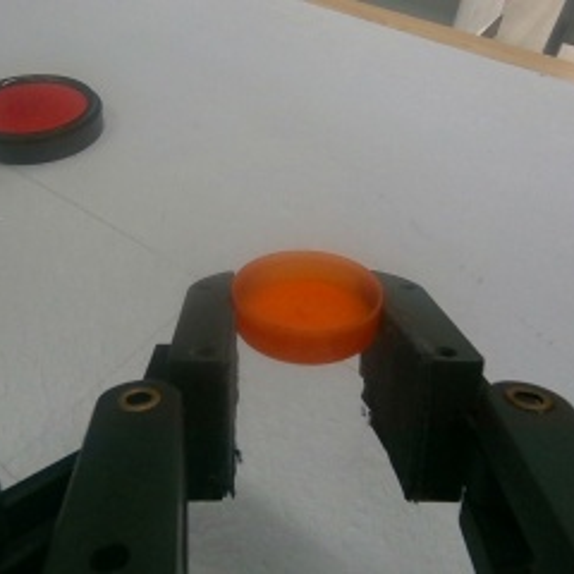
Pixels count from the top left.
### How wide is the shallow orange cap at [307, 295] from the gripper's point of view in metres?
0.026 meters

